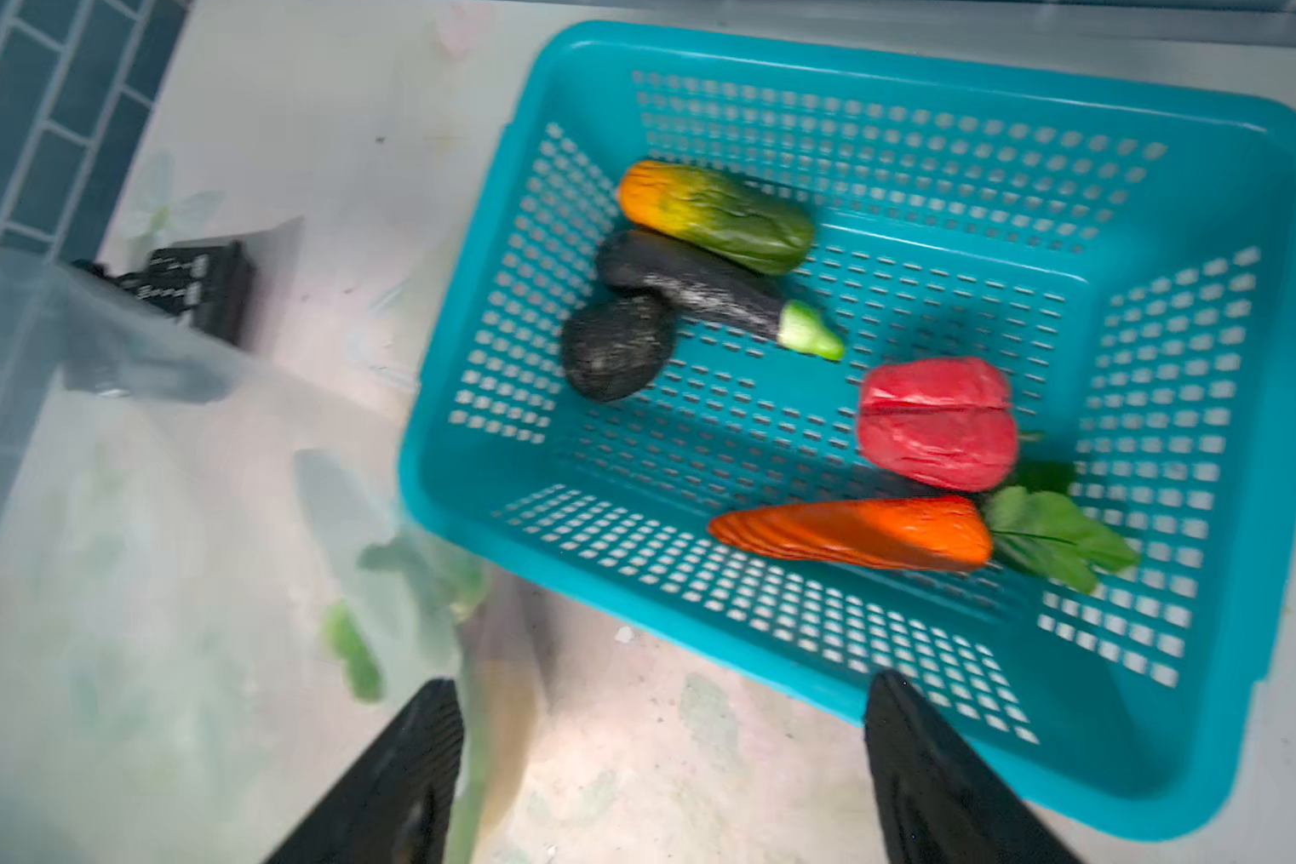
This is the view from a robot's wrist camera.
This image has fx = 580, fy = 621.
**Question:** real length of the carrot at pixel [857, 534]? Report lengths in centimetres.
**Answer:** 14.2 cm.

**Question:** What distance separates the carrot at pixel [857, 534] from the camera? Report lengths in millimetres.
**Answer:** The camera is 302 mm from the carrot at pixel [857, 534].

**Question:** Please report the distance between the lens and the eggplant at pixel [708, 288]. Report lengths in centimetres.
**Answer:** Maybe 33.9 cm.

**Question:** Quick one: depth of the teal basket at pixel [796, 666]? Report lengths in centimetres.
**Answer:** Looks like 23.0 cm.

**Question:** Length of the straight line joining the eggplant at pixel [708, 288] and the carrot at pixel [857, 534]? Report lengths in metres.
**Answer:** Roughly 0.150 m.

